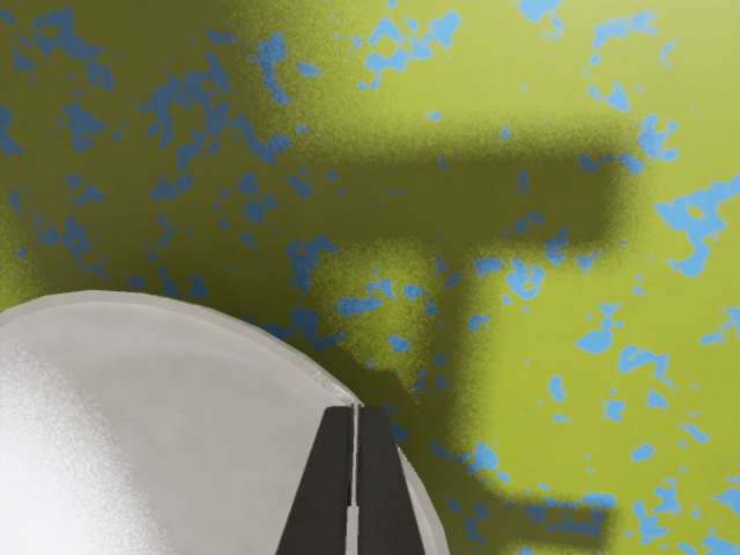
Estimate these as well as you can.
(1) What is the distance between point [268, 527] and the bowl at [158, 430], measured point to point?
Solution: I get 0.047 m.
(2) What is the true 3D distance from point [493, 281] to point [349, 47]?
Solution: Estimated: 0.066 m.
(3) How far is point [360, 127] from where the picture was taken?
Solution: 0.169 m.
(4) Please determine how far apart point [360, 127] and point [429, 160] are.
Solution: About 0.018 m.
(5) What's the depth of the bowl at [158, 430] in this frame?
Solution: It's roughly 0.222 m from the lens.
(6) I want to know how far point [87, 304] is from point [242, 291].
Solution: Around 0.042 m.
